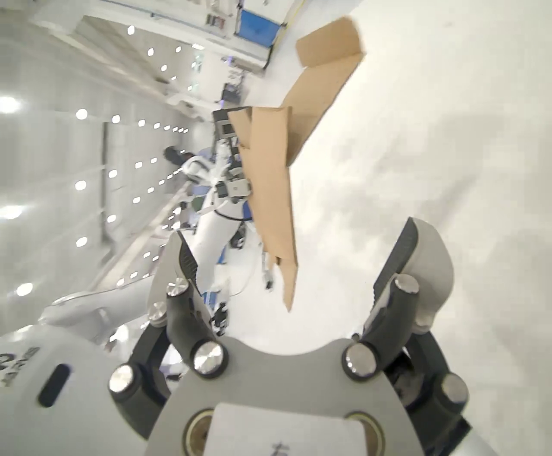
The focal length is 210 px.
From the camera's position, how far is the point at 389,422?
0.046 metres

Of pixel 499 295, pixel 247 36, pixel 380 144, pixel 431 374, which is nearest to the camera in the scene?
pixel 431 374

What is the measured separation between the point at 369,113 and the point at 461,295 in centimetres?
33.5

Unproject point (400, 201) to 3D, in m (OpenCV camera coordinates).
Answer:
(0.169, -0.023, 0.296)

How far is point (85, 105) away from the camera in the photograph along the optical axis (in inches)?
139.83

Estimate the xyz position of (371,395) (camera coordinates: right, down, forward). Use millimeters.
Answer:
(22, 46, 51)

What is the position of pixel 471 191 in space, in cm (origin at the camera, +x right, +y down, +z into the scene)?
(20.0, -2.8, 21.5)

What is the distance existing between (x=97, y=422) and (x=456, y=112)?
2.044 feet

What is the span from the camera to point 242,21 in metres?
3.798

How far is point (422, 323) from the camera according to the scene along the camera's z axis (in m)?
0.075

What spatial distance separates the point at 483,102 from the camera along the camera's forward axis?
21.4cm

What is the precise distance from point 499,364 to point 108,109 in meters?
6.207

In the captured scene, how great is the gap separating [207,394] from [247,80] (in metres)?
6.277

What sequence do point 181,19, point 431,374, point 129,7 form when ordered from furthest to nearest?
point 181,19 → point 129,7 → point 431,374

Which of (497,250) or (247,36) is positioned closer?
(497,250)

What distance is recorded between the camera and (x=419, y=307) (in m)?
0.078

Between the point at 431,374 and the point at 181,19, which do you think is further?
the point at 181,19

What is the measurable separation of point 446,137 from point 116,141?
20.409 feet

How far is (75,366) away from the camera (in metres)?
0.281

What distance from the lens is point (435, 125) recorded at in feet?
0.869

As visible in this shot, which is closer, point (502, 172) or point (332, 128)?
point (502, 172)

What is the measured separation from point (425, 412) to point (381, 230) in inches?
11.30

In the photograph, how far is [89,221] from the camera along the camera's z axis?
13.064 feet
